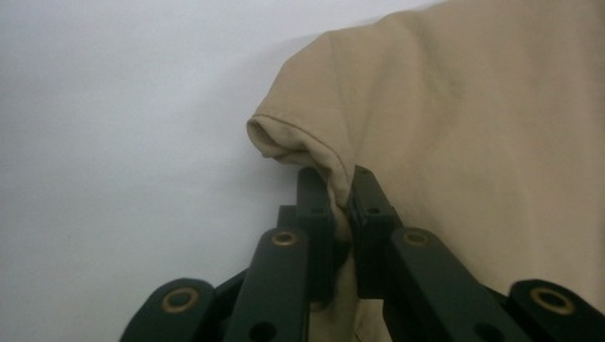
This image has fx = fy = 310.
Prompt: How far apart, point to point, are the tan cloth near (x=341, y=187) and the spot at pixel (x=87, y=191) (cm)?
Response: 8.1 cm

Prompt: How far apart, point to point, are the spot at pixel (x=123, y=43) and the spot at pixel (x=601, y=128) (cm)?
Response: 24.0 cm

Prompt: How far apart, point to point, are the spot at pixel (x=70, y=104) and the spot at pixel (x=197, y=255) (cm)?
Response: 6.8 cm

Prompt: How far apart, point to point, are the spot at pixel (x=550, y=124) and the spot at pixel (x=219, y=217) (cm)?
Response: 17.9 cm

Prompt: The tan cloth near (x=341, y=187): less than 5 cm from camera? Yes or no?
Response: no

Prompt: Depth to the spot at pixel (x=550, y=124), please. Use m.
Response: 0.166 m

